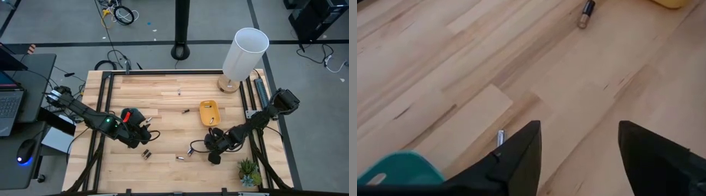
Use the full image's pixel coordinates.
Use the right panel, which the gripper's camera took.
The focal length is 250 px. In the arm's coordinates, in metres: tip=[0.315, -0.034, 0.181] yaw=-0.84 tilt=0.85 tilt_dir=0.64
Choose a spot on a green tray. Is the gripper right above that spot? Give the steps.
Green tray: at (397, 168)
Spot straight below the gripper: (549, 184)
Error right in the picture ~ -0.148 m
Error up in the picture ~ 0.008 m
Picture right, in the arm's axes = (cos(yaw), sin(yaw)) = (cos(-0.84), sin(-0.84)) = (0.667, -0.745)
Picture up, in the arm's axes = (-sin(yaw), cos(yaw)) = (0.745, 0.667)
Move = error right * picture right + error up * picture up = -0.148 * (0.667, -0.745) + 0.008 * (0.745, 0.667) = (-0.093, 0.116) m
New position = tip + move = (0.315, -0.034) + (-0.093, 0.116) = (0.222, 0.082) m
Distance to move = sqrt((-0.093)**2 + 0.116**2) = 0.149 m
Lined up (within 0.02 m)? 0.149 >= 0.02, so no
